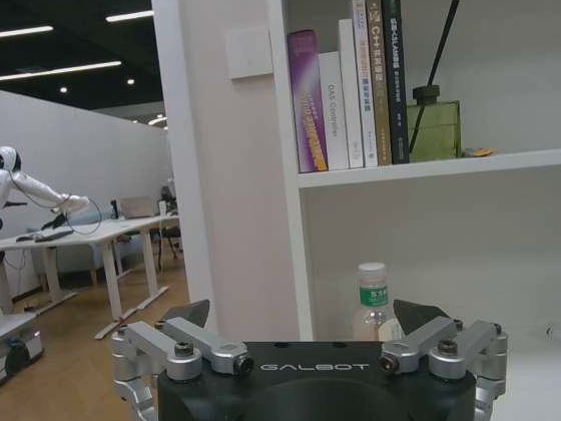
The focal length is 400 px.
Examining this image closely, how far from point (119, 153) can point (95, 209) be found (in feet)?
9.766

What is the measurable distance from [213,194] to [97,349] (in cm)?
238.0

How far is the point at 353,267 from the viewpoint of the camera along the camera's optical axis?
0.785m

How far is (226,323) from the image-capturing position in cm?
83.5

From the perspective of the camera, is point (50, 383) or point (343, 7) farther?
point (50, 383)

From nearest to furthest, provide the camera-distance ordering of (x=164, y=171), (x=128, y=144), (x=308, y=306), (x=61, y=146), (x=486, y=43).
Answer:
1. (x=308, y=306)
2. (x=486, y=43)
3. (x=61, y=146)
4. (x=128, y=144)
5. (x=164, y=171)

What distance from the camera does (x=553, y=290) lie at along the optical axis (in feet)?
2.468

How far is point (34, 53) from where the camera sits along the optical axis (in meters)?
6.012

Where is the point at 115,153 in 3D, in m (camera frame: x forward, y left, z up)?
(5.719, 2.393, 0.822)

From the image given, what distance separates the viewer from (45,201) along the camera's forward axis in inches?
105.24

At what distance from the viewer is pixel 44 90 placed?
5.996 m

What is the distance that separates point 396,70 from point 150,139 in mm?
6596

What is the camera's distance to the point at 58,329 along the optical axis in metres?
3.125

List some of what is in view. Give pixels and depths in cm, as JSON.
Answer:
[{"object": "small bottle", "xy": [373, 300], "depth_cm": 56.3}]

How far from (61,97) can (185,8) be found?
6438 mm

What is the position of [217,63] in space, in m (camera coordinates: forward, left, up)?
(0.774, 0.123, 0.288)

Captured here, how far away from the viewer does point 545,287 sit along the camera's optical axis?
2.472 ft

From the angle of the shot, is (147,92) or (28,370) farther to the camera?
(147,92)
